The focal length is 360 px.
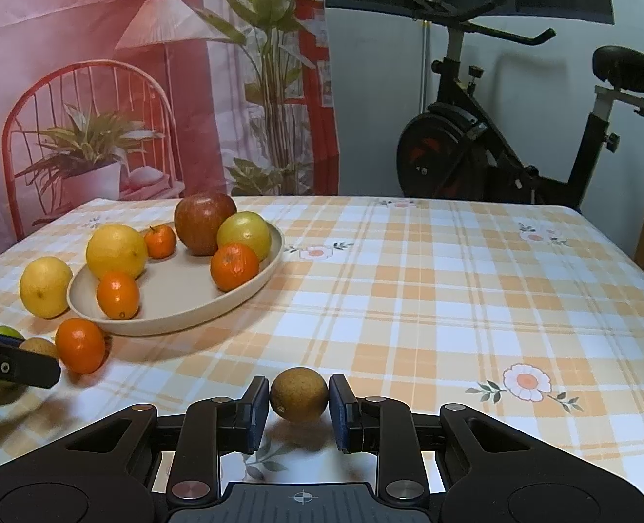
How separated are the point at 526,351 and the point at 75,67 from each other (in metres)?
0.873

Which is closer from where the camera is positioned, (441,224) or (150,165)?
(441,224)

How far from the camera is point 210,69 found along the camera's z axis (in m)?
0.772

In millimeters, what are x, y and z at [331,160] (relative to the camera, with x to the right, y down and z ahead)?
(32, -314, 1105)

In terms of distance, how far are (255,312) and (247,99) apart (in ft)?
2.552

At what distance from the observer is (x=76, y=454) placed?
5.4 centimetres

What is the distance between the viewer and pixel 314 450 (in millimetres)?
152

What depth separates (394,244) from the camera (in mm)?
348

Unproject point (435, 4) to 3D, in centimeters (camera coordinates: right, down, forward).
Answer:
(42.9, -96.1, 105.2)

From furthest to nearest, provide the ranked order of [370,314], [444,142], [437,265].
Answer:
[444,142] > [437,265] > [370,314]

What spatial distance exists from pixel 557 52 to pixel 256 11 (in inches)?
40.40

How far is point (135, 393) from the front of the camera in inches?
7.40

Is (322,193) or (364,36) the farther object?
(364,36)

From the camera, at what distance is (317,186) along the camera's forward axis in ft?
3.624

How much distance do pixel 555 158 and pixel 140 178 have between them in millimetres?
1344

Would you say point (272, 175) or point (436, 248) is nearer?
point (436, 248)

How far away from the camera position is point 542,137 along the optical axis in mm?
1136

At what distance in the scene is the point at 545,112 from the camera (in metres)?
1.089

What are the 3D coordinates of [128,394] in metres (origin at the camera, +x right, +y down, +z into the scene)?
(-0.117, 0.079, 0.187)

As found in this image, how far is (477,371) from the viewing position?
0.621ft

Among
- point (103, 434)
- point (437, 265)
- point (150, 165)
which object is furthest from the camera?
point (150, 165)

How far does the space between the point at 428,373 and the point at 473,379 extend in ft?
0.087

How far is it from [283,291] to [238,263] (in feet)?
0.140
